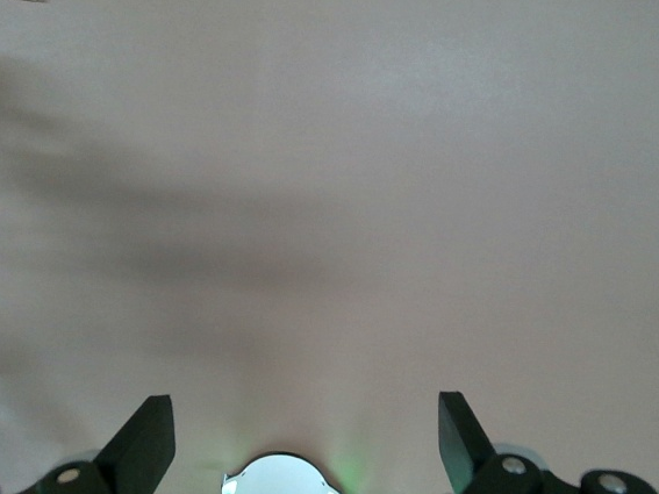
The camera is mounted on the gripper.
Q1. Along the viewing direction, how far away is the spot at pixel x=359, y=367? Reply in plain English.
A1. Maybe 66.0 cm.

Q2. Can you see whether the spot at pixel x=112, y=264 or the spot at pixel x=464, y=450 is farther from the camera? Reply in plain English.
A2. The more distant is the spot at pixel x=112, y=264.

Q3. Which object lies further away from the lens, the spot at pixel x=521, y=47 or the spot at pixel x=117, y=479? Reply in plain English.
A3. The farther one is the spot at pixel x=521, y=47.

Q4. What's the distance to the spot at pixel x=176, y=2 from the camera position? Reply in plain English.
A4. 54.0 cm or so.

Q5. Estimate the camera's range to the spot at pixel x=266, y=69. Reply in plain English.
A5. Around 55.6 cm.

